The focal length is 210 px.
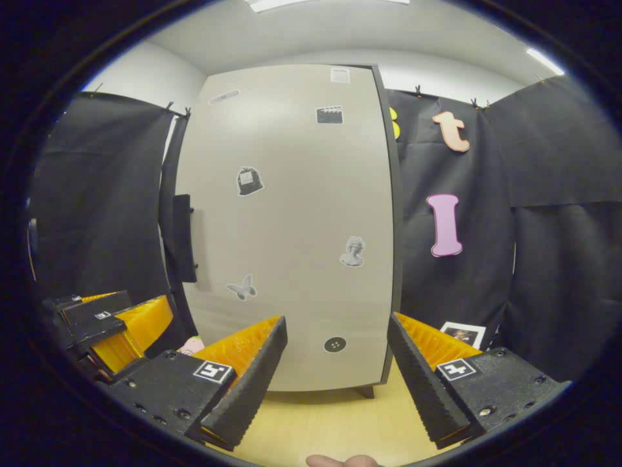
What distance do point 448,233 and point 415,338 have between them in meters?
0.848

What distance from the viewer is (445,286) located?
0.744 m

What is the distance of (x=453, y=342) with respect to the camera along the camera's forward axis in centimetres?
8.1

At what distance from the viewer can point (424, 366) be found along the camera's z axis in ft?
0.227

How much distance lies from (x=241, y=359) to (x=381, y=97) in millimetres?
448

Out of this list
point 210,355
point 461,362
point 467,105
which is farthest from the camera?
point 467,105

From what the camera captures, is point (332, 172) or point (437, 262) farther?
point (437, 262)

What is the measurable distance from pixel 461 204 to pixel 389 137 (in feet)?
2.341

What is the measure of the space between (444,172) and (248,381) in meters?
1.046

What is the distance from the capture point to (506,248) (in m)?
0.663

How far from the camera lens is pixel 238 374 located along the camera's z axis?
74 millimetres

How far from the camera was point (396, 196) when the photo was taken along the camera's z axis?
0.295 meters

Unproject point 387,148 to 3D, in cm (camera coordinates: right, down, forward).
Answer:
(11.9, -15.7, 29.3)

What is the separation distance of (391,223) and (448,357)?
248 millimetres

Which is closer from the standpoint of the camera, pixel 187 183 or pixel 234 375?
pixel 234 375

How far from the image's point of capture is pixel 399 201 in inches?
11.61

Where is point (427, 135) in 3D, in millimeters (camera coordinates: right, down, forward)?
(564, -568, 816)

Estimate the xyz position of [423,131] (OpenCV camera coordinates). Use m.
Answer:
(0.549, -0.595, 0.822)

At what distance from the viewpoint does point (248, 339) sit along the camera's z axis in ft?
0.363

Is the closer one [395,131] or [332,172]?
[332,172]

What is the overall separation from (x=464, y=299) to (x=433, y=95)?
1277 mm

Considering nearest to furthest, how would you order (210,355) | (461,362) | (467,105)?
1. (461,362)
2. (210,355)
3. (467,105)

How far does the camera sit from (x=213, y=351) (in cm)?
9.1
